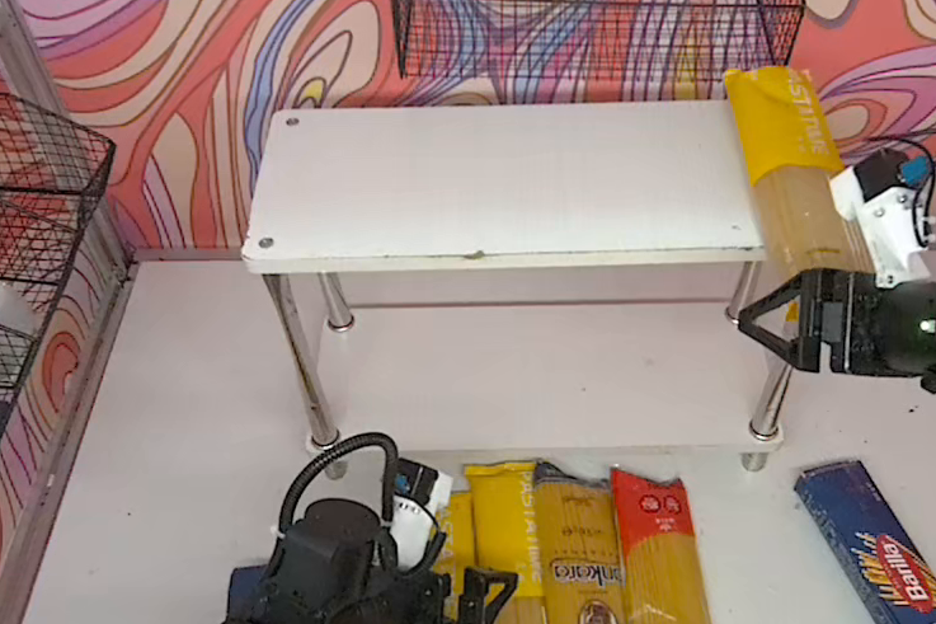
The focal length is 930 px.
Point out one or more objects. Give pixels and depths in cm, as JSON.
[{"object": "white two-tier shelf", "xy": [630, 186], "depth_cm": 80.2}, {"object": "blue Ankara spaghetti bag", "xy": [592, 577], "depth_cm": 91.3}]
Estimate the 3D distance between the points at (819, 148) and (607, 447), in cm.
36.8
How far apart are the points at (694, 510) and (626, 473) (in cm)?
8.1
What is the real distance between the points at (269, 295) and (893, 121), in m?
0.793
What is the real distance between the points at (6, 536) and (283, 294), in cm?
49.1
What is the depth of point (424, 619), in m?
0.759
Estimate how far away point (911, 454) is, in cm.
105.2
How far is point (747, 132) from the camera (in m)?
0.825
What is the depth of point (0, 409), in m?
0.750
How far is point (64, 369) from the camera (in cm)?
113.9
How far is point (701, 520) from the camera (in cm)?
98.0
